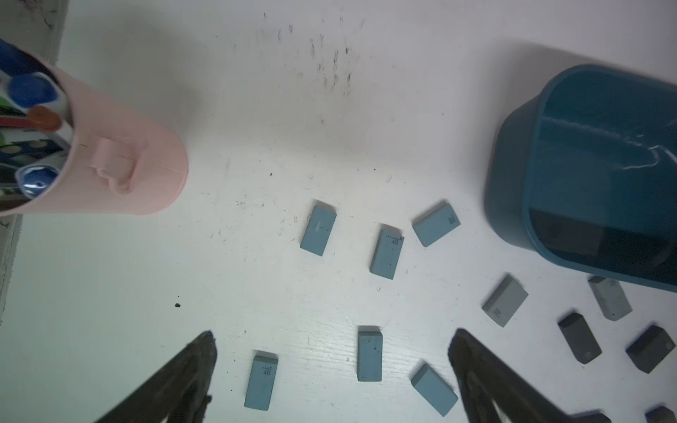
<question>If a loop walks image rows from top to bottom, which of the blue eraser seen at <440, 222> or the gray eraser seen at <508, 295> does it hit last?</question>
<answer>the gray eraser</answer>
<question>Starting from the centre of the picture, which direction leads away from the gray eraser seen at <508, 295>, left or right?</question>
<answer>left</answer>
